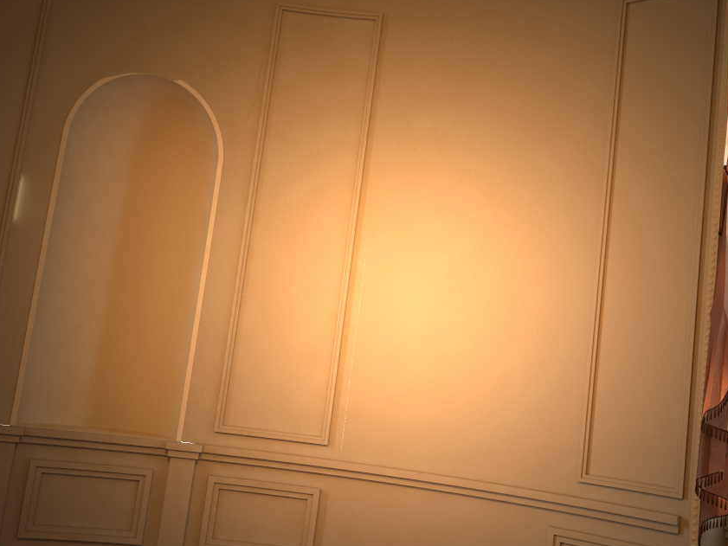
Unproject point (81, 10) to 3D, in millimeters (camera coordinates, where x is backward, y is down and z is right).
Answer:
(-4896, -1611, -1733)

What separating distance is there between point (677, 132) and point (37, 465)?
4.07 metres

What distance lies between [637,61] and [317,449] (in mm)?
2967

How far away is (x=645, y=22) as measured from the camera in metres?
4.42

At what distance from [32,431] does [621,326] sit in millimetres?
3399

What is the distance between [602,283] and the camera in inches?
167

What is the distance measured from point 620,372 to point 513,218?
3.69ft

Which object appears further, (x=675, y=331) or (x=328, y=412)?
(x=328, y=412)

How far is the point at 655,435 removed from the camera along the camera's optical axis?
3.89 metres

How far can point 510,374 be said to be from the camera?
442 cm

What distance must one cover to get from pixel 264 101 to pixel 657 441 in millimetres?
3156

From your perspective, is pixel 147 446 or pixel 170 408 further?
pixel 170 408

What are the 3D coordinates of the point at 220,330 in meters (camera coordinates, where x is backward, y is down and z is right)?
(-4.83, 0.36, -0.90)

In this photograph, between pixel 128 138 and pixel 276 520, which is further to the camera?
pixel 128 138

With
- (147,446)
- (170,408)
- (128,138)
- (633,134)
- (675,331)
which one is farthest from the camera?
(128,138)

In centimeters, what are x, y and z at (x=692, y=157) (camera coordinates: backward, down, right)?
(-407, -62, 176)

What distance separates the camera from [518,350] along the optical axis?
4421mm

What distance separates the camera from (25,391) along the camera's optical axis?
15.2 ft

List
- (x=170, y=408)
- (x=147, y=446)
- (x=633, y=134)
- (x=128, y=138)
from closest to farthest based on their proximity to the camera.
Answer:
1. (x=633, y=134)
2. (x=147, y=446)
3. (x=170, y=408)
4. (x=128, y=138)

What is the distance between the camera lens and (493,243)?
463cm

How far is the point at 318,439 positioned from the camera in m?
4.68

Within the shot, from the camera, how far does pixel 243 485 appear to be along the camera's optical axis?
15.3ft

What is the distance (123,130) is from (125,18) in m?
0.71
